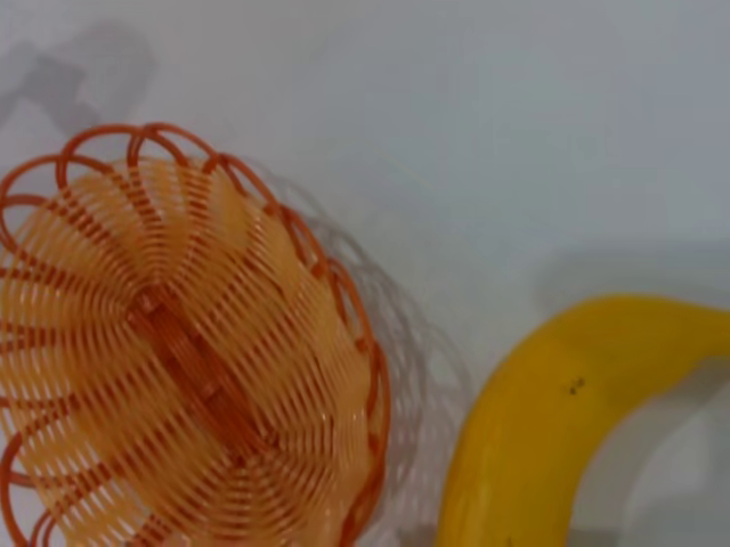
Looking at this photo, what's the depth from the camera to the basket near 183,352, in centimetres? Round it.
around 25 cm
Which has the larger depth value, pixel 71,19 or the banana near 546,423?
pixel 71,19
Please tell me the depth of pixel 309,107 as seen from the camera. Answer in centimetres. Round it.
around 29 cm
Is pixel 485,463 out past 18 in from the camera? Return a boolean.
false
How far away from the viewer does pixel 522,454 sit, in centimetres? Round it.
around 19 cm
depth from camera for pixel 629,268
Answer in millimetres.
around 232 mm
